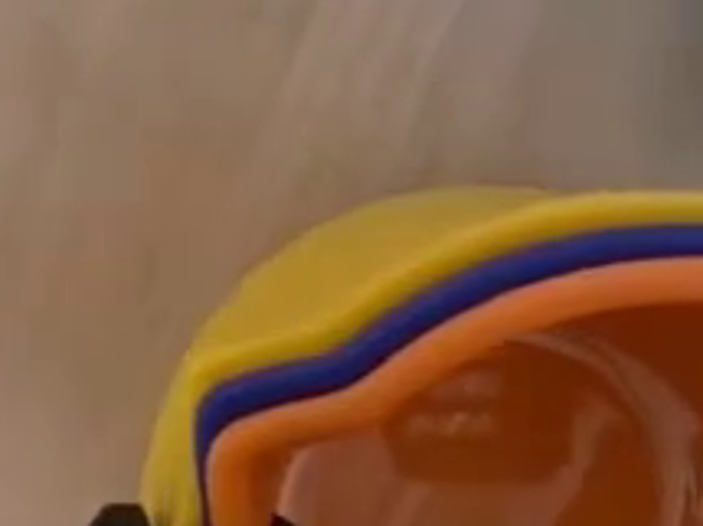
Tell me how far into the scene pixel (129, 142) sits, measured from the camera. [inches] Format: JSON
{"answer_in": 5.0}
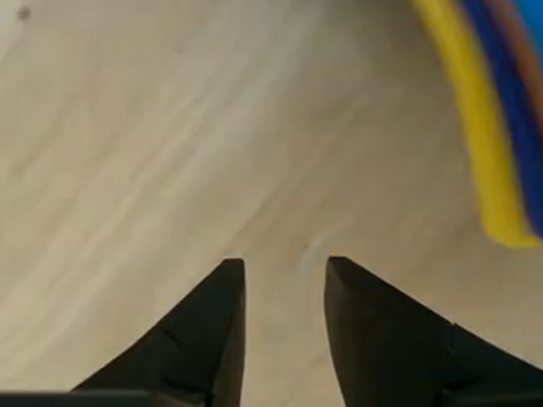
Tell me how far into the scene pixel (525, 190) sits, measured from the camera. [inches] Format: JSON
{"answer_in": 3.9}
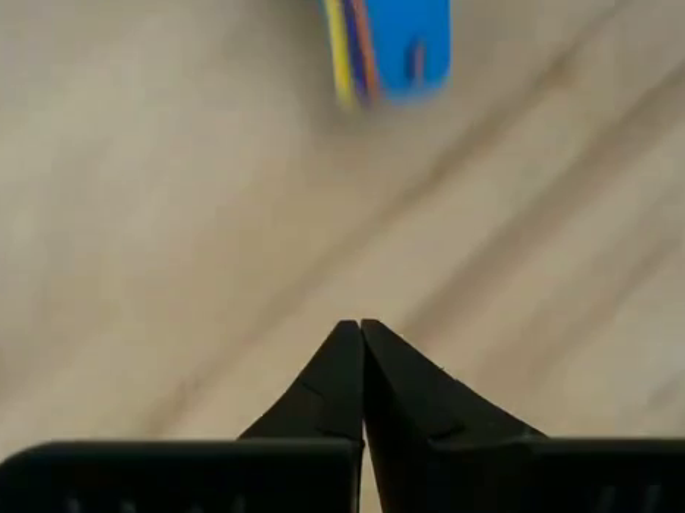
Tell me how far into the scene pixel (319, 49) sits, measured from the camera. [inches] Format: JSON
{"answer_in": 8.9}
